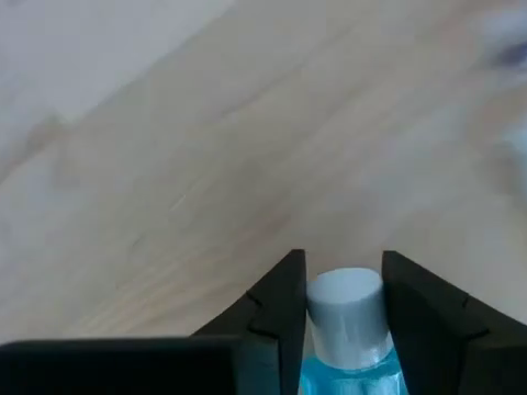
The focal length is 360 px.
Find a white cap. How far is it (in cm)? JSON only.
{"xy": [354, 345], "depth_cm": 9.1}
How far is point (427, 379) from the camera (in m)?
0.07
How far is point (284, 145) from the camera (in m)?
0.12
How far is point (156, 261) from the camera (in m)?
0.11
